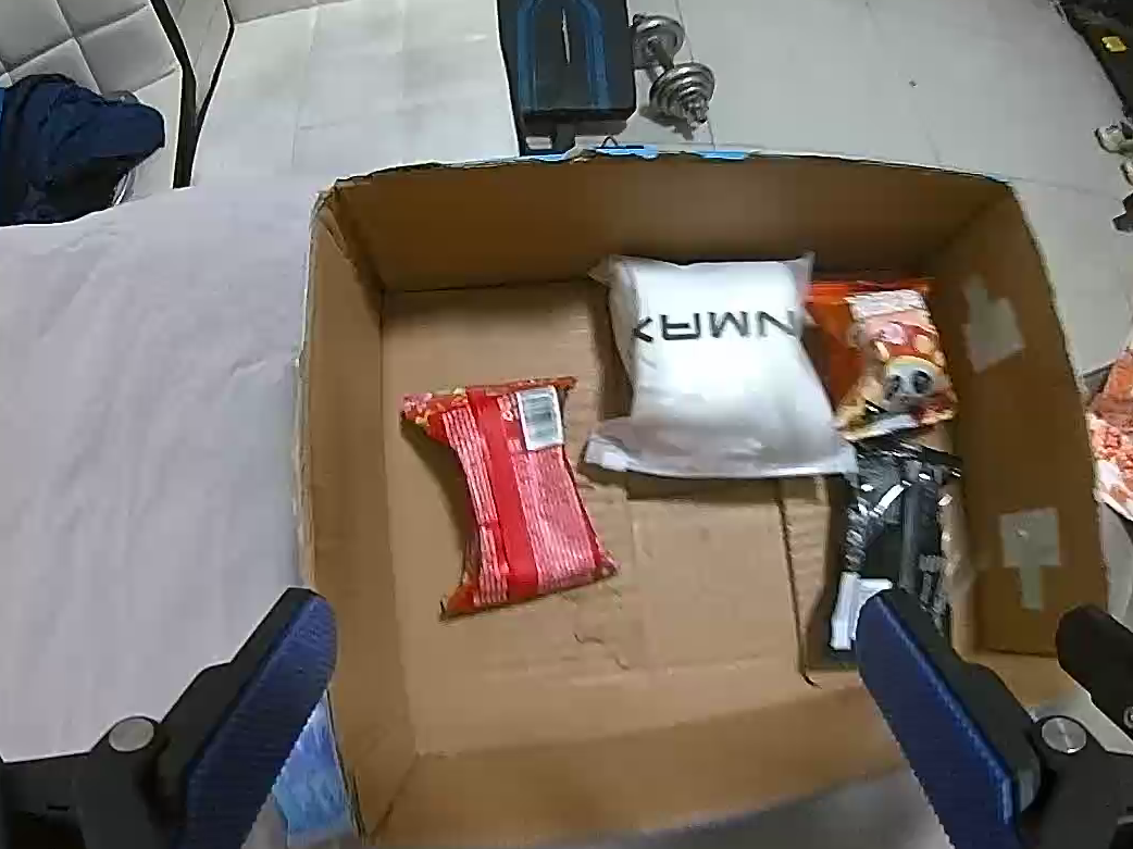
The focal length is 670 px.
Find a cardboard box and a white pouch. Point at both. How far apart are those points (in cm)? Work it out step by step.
Cardboard box: pixel (638, 700), depth ≈ 30.1 cm
White pouch: pixel (729, 396), depth ≈ 29.1 cm
Gap in the image plane ≈ 15.3 cm
Depth gap = 30.1 - 29.1 = 1.0 cm
Total distance = √(gap in the image plane² + depth gap²) = √(15.3² + 1.0²) = 15.3 cm
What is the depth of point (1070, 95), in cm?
156.3
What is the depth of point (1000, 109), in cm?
146.7
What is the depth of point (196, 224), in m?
0.342
